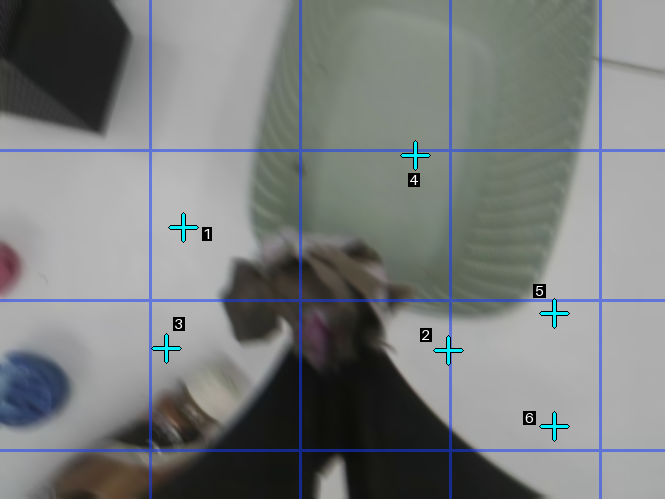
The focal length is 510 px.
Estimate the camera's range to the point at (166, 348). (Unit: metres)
0.317
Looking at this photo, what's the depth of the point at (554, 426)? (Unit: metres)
0.329
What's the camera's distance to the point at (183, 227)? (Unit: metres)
0.326
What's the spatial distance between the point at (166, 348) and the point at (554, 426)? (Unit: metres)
0.250
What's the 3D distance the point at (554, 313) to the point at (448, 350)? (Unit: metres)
0.075
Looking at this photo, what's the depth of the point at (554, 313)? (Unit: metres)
0.336
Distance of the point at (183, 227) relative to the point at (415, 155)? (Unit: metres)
0.160
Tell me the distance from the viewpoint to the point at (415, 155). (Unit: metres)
0.345
